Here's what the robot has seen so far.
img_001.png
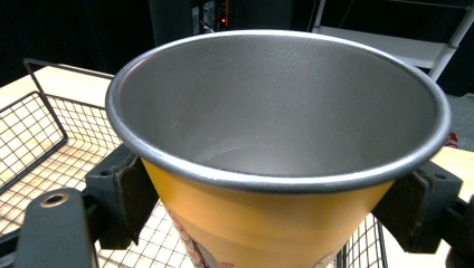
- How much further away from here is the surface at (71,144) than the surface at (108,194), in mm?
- 265 mm.
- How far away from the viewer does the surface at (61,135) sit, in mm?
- 339 mm.
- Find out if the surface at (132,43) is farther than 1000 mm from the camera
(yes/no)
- Yes.
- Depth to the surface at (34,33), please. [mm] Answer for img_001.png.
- 1039 mm.
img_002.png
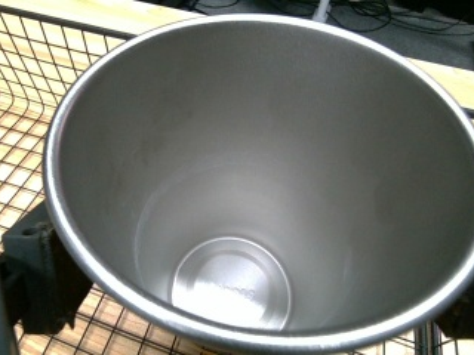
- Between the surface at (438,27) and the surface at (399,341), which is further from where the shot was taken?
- The surface at (438,27).
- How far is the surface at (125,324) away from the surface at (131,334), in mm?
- 6 mm.
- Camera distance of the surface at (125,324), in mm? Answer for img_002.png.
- 145 mm.
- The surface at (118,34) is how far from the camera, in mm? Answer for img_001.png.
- 1405 mm.
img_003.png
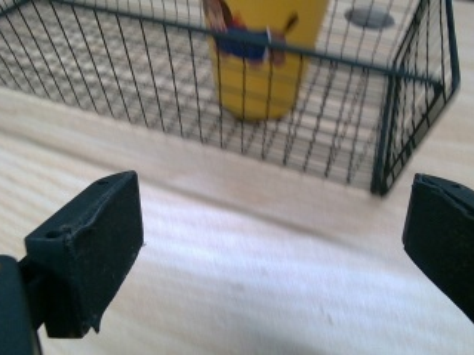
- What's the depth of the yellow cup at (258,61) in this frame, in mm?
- 179 mm.
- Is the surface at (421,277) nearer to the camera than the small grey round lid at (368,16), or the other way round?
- The surface at (421,277).
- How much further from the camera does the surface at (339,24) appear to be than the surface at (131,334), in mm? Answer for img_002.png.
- 1450 mm.
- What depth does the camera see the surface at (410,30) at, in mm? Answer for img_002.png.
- 1595 mm.
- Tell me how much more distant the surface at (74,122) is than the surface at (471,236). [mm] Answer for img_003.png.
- 153 mm.
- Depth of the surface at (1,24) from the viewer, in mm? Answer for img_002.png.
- 282 mm.
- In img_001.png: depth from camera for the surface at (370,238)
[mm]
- 239 mm.
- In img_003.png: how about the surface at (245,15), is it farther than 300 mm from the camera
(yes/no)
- No.
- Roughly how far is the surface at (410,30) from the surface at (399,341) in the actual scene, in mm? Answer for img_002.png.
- 1805 mm.
